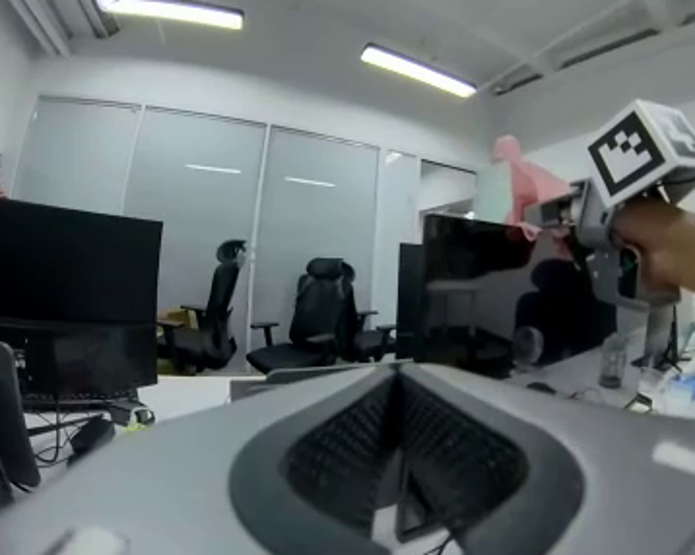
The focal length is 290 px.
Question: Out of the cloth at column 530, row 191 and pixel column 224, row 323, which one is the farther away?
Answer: pixel column 224, row 323

